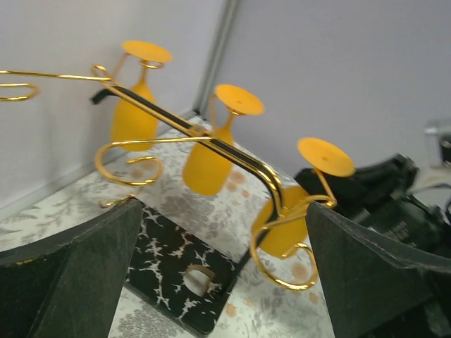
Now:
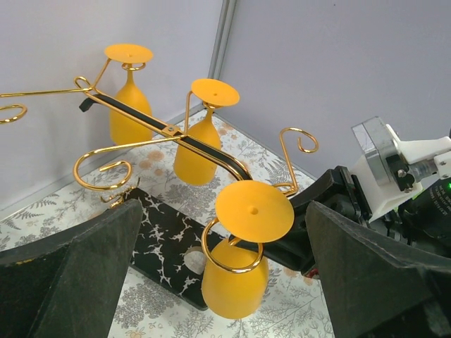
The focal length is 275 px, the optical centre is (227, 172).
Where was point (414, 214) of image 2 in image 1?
out of view
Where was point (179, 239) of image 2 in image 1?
[178, 255]
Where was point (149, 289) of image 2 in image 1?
[148, 316]
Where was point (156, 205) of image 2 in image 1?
[154, 217]
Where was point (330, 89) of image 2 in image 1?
[329, 101]
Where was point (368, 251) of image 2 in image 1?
on the gripper
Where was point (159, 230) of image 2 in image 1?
[157, 245]
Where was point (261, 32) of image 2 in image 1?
[262, 39]
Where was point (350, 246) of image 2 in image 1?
on the gripper
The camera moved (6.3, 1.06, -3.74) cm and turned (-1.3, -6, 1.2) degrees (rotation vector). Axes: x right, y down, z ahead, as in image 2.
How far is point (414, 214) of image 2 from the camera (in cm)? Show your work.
In image 1: out of view, so can't triangulate
Depth ≈ 24.6 cm
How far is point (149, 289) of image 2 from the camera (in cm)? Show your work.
In image 1: (148, 316)
Lens distortion: small
Without the rotation = (148, 316) rotated by (1.3, 6, -1.2) degrees = (182, 306)
Parallax in x = 182 - 149 = 33 px
Pixels from centre = 182 - 227 = -45 px
Depth = (focal length · move right - pixels from centre · move ahead) / parallax = (275 · 6.3 - (-45) · (-3.74)) / 33 = (1732.5 - 168.3) / 33 = 1564.2 / 33 = 47.4 cm
